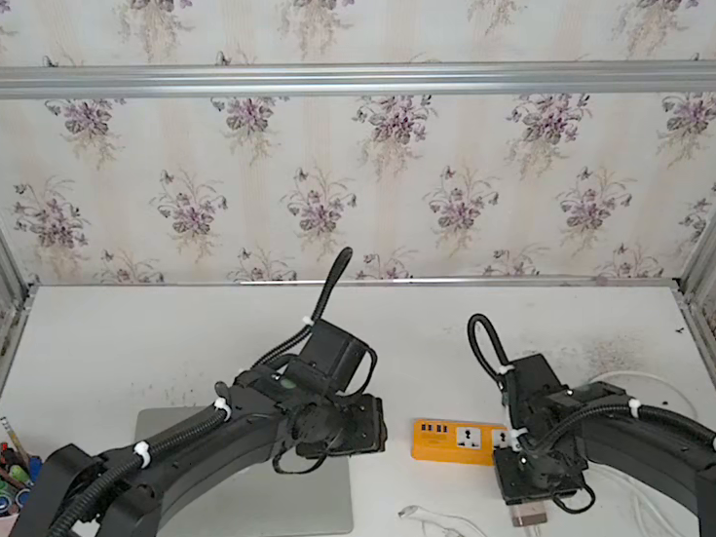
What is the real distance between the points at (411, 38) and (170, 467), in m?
0.700
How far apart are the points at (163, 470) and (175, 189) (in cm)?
69.7
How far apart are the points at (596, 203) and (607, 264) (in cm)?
13.4
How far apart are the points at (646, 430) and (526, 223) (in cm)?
63.6
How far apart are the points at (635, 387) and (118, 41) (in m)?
0.889
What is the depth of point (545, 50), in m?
0.982
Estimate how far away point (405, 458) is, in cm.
101.1
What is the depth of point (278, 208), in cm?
114.9
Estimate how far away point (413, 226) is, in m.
1.184
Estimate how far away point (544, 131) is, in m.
1.067
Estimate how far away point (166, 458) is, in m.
0.540
